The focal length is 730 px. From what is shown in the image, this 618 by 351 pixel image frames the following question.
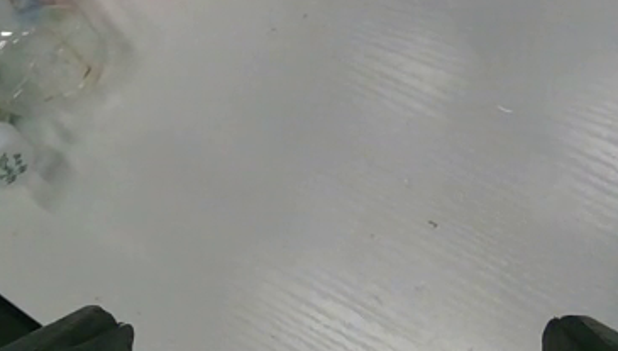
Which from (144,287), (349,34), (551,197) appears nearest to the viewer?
(551,197)

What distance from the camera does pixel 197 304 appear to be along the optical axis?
14.20 inches

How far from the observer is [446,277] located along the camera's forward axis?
30.8cm

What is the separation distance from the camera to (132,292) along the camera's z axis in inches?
14.93

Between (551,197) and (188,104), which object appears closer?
(551,197)

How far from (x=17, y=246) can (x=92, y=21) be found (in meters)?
0.133

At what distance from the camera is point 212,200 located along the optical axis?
0.365 meters

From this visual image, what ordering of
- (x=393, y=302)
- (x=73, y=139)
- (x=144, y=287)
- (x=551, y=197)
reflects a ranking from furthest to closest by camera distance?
(x=73, y=139)
(x=144, y=287)
(x=393, y=302)
(x=551, y=197)

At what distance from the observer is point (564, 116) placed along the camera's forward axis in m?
0.296

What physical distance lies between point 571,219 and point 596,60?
6.5 cm

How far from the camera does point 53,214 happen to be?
411 mm

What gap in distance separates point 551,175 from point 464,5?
3.33 inches

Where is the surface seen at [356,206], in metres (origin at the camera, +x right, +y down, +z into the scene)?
(0.022, 0.014, 0.331)

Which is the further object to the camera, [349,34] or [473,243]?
[349,34]

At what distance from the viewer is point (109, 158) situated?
0.398 metres

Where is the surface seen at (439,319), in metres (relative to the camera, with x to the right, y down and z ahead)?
(0.056, 0.062, 0.306)

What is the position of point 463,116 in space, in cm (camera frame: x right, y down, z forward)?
(6.7, -2.5, 31.5)

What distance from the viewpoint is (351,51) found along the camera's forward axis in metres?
0.344

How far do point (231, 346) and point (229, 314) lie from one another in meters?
0.015

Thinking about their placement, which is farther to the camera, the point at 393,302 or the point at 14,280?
the point at 14,280

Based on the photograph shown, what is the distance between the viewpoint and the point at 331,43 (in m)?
0.349

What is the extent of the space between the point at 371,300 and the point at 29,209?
0.212 meters

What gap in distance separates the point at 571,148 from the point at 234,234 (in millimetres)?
161
